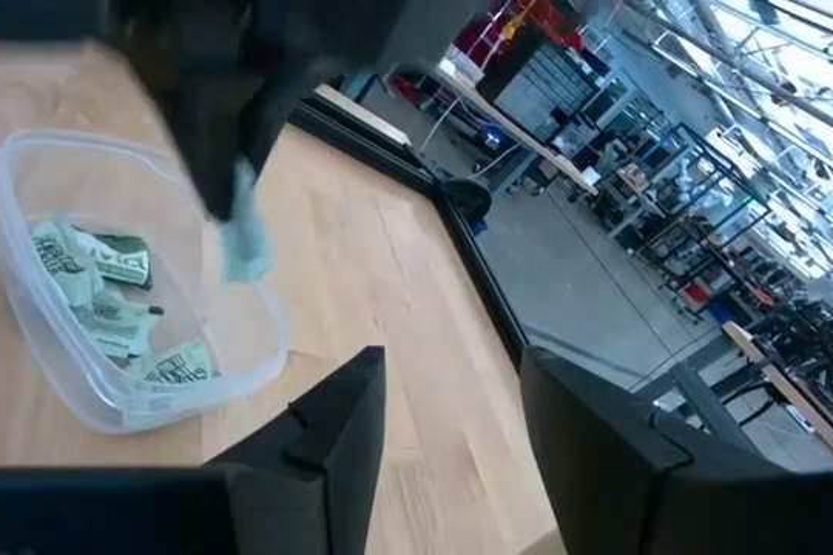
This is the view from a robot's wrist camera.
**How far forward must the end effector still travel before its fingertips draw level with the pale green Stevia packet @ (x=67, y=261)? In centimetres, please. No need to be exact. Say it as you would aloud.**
twelve centimetres

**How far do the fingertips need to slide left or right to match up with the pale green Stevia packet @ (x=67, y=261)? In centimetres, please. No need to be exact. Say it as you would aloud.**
left: seventeen centimetres

